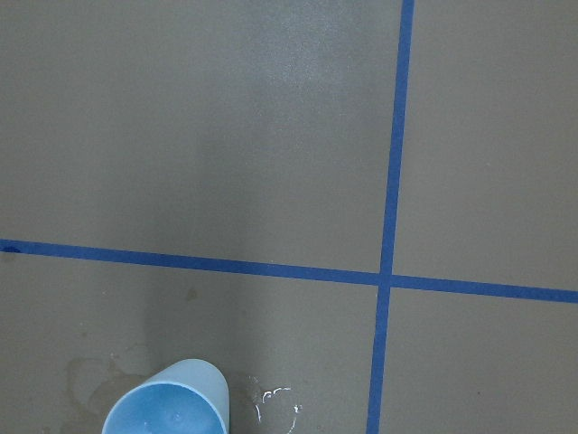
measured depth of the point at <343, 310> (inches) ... 13.2
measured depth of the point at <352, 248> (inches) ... 13.3
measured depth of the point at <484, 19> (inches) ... 13.6
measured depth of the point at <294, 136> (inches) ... 13.4
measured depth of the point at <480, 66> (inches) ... 13.6
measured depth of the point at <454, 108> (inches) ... 13.5
